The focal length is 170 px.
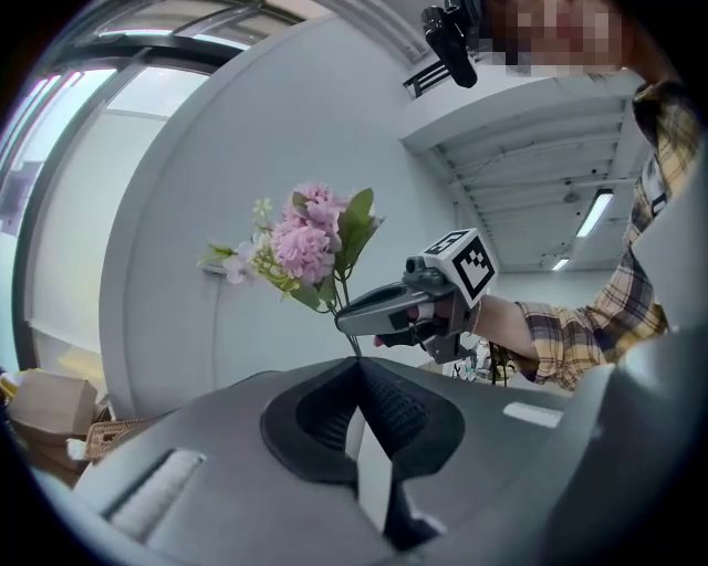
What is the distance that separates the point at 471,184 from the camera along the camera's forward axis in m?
1.604

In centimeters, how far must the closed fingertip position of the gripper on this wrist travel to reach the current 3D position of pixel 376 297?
10.6

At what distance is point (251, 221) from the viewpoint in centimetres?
48.1

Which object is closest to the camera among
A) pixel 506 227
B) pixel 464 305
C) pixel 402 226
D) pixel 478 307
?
pixel 464 305

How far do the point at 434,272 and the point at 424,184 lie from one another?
4.596 ft

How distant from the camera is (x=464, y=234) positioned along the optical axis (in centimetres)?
17.6

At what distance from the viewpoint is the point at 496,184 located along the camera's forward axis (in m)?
1.466

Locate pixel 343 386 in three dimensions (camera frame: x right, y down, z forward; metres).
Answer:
(-0.007, 0.060, 0.085)

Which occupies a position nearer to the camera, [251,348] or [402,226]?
[251,348]

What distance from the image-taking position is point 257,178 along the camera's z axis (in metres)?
0.481

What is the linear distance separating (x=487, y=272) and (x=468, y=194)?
2355mm

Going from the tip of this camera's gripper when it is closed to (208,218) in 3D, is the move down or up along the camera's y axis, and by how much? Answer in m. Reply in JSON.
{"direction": "up", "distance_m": 0.242}

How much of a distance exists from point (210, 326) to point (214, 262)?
193 millimetres

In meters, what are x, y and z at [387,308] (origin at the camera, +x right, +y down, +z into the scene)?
(0.032, 0.029, 0.168)

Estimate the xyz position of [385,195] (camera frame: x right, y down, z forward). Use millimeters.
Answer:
(170, -496, 902)

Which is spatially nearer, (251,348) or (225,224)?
(225,224)

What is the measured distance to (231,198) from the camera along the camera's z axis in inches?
17.07

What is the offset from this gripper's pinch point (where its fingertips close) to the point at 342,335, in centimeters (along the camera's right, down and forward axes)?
(-6.8, 18.8, 59.4)

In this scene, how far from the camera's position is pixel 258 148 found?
0.469 m

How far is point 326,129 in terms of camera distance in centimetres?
64.7

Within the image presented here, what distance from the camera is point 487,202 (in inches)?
72.44

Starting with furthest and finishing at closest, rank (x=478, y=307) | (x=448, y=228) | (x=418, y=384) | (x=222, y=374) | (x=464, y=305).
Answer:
(x=448, y=228) → (x=222, y=374) → (x=478, y=307) → (x=464, y=305) → (x=418, y=384)

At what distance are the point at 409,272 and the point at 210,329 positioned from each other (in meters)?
0.562

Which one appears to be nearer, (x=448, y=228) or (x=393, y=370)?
(x=393, y=370)

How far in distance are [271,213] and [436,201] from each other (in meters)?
1.427

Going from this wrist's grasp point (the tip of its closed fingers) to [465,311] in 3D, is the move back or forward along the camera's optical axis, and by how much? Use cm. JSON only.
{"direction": "forward", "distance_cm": 7.7}

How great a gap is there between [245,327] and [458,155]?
6.928ft
